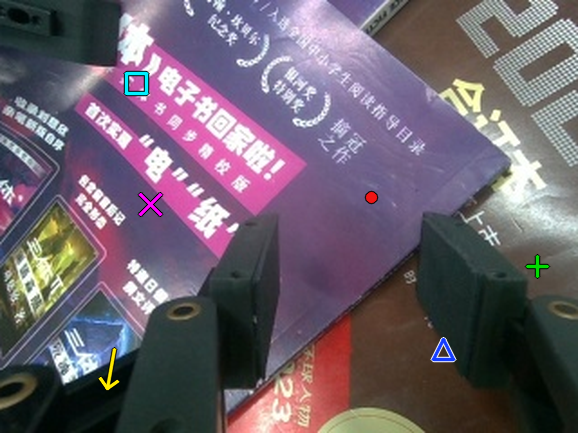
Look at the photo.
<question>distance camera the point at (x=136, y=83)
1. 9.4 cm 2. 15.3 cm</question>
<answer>2</answer>
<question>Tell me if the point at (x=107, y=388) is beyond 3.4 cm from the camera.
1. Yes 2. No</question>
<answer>1</answer>
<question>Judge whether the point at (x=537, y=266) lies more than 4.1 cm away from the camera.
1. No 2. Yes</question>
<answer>2</answer>
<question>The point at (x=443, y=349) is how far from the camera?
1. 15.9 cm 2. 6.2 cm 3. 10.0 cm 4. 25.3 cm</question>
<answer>3</answer>
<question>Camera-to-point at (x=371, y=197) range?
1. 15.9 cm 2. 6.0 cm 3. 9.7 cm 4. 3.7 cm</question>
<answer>3</answer>
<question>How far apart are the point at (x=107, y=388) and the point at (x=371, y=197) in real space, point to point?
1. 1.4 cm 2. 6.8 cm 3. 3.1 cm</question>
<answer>2</answer>
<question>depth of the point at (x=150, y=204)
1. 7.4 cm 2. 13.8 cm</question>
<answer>2</answer>
